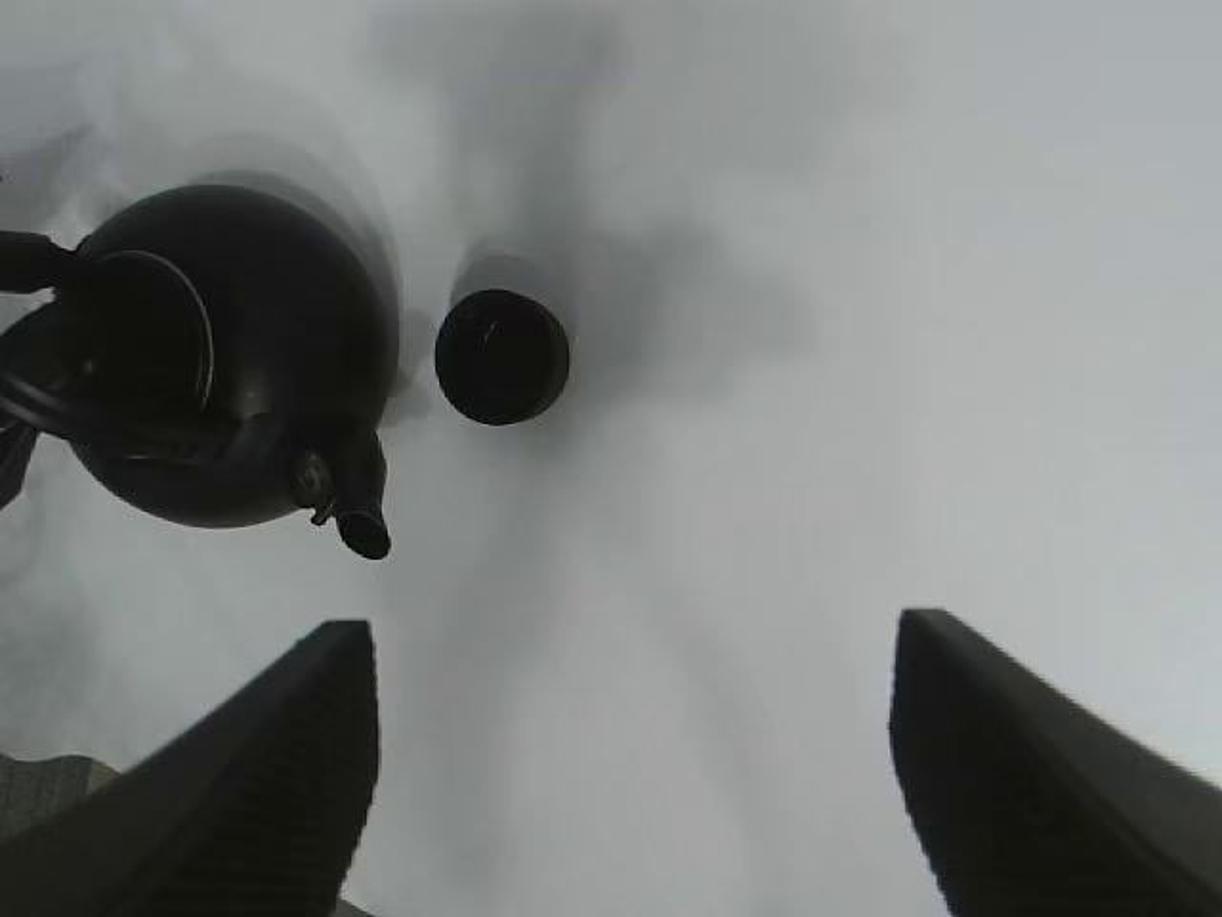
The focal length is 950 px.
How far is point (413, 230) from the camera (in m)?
0.411
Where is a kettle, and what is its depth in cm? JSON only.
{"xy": [210, 354], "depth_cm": 33.8}
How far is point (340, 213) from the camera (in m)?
0.422
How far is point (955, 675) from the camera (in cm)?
9.9
